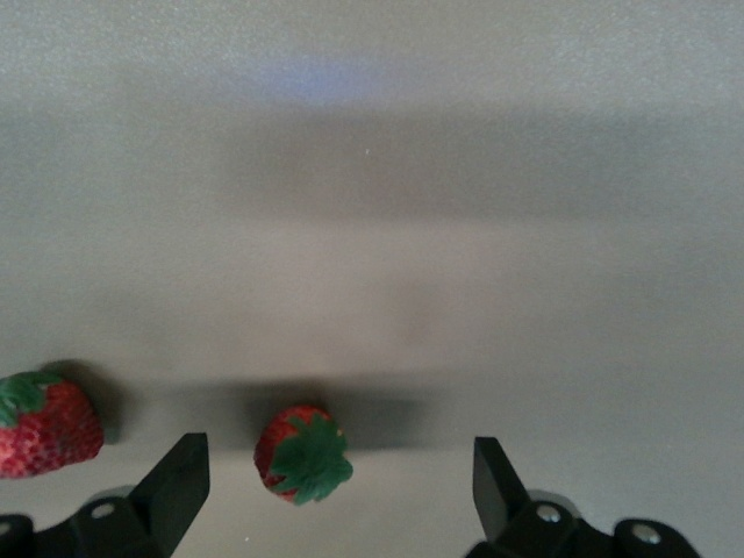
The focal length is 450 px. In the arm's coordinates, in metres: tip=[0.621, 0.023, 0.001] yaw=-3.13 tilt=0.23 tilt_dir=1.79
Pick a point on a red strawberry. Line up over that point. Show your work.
Red strawberry: pixel (50, 424)
Going straight down, the gripper lands at: (345, 444)
Gap right in the picture ~ -0.089 m
Gap up in the picture ~ 0.025 m
Picture right, in the arm's axes = (cos(yaw), sin(yaw)) = (cos(-3.13), sin(-3.13)) = (-1.000, -0.012)
Picture up, in the arm's axes = (-sin(yaw), cos(yaw)) = (0.012, -1.000)
Move = gap right * picture right + gap up * picture up = -0.089 * (-1.000, -0.012) + 0.025 * (0.012, -1.000) = (0.089, -0.024) m
Goal = tip + move = (0.621, 0.023) + (0.089, -0.024) = (0.710, -0.001) m
Length of the move = sqrt(0.089**2 + (-0.024)**2) = 0.092 m
Already lined up (within 0.02 m)? 0.092 >= 0.02, so no
